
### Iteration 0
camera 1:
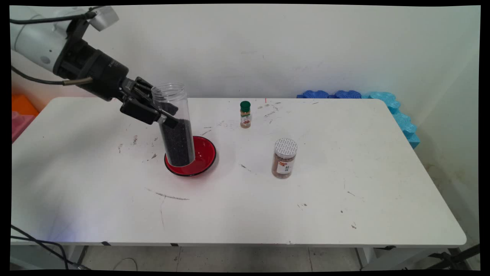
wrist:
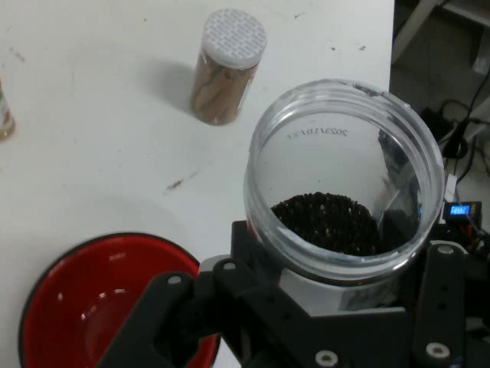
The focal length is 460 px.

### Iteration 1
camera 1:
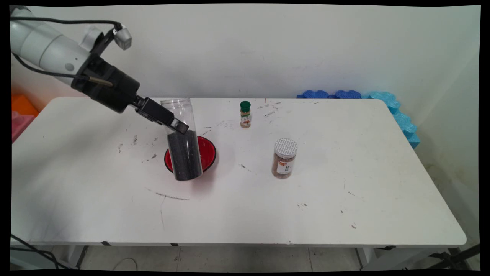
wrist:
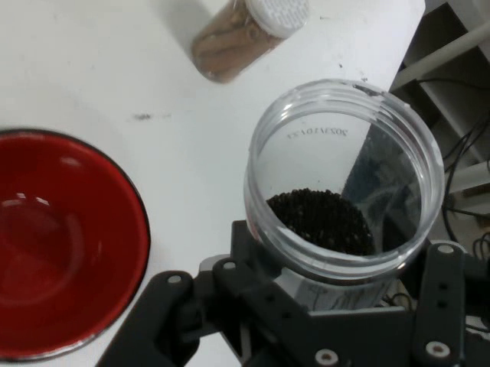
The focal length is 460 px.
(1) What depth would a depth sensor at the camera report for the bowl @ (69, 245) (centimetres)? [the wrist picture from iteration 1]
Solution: approximately 36.5 centimeters
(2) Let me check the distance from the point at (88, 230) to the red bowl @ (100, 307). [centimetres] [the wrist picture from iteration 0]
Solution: approximately 7.9 centimeters
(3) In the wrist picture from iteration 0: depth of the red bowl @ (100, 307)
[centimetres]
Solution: approximately 41.4 centimeters
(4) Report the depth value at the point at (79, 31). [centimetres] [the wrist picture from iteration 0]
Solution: approximately 55.7 centimeters
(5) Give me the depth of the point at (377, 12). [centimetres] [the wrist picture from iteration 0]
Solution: approximately 70.4 centimeters
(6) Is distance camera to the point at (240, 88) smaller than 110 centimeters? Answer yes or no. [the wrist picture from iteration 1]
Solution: yes
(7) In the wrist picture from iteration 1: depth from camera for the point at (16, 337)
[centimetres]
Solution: approximately 30.7 centimeters
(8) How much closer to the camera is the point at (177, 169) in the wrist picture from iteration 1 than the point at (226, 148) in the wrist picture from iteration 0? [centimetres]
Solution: 8.7 centimeters
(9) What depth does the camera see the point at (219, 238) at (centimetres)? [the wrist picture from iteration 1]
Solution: approximately 45.3 centimeters
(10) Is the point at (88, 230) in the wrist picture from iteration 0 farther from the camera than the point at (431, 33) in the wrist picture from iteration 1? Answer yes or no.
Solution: no
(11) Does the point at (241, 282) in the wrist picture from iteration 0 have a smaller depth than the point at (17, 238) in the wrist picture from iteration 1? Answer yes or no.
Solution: yes
